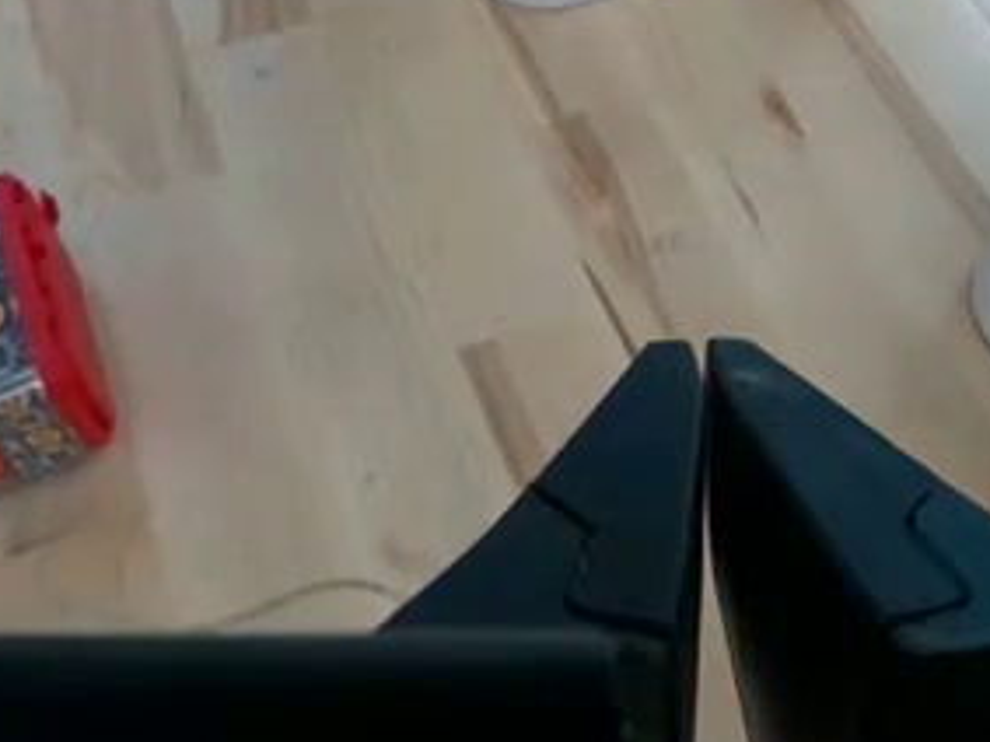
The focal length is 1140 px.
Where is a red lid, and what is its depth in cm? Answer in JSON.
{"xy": [26, 211], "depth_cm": 27.9}
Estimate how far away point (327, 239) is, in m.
0.333
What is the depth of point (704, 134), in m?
0.368
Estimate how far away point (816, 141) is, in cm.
37.1
